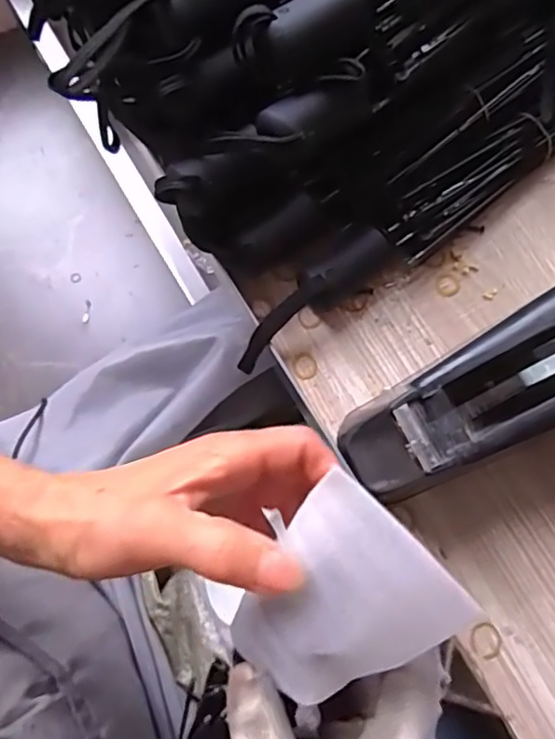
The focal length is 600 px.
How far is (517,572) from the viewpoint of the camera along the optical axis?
1.207 feet

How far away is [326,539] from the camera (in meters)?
0.22

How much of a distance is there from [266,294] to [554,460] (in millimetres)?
215

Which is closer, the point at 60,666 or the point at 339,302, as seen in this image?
the point at 60,666

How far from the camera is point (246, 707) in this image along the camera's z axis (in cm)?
23.9

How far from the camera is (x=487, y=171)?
39.9 cm

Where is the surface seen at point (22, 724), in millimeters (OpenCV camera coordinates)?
(-114, 159, 283)

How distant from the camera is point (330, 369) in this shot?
0.40 m

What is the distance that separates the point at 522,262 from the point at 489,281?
0.099ft

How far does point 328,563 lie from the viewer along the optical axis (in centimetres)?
22.0

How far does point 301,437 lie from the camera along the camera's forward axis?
10.59 inches

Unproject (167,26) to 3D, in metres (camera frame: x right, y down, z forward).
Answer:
(-0.058, -0.184, 0.310)

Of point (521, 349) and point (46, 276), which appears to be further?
point (46, 276)

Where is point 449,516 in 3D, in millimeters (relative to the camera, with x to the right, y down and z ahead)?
(105, 89, 371)

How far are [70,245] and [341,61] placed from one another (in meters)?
0.92

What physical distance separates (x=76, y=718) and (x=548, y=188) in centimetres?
43.8

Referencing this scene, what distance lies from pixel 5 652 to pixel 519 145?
430mm

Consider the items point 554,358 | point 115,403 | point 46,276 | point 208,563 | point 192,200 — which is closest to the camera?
point 208,563

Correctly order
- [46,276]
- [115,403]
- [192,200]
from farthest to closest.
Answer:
1. [46,276]
2. [115,403]
3. [192,200]

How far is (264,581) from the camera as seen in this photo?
0.21 meters

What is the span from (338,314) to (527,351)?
130 millimetres

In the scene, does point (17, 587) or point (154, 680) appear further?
point (154, 680)

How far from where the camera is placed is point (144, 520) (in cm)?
22.3
